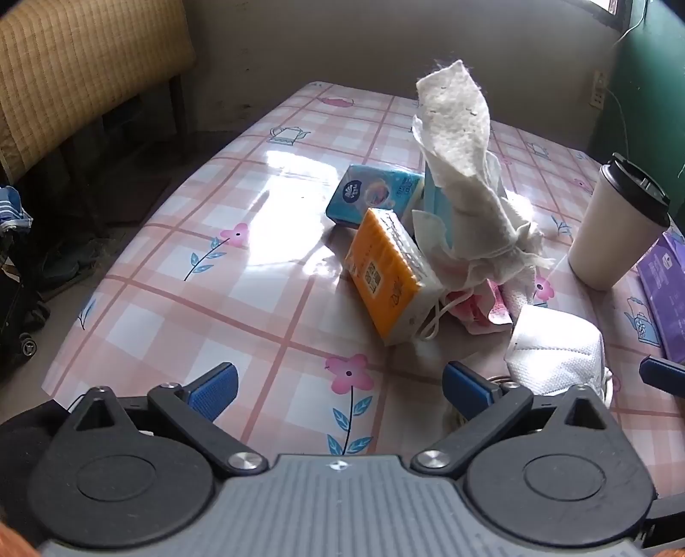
| straight-line distance the surface at (x=584, y=449) to the surface at (x=228, y=141) (inches) | 54.2 |
| larger camera distance the surface at (x=228, y=141) or the surface at (x=584, y=449) | surface at (x=228, y=141) |
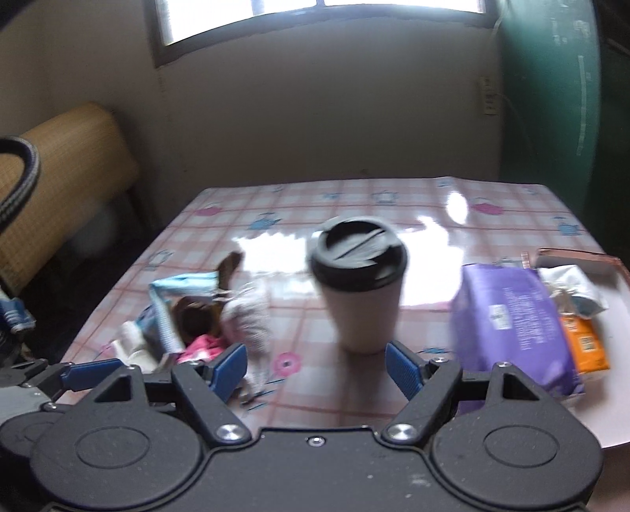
| straight-line distance the surface at (x=197, y=392) to the surface at (x=152, y=256) (inches) | 19.7 |
| larger camera distance the surface at (x=256, y=127) or the surface at (x=152, y=256) | surface at (x=256, y=127) |
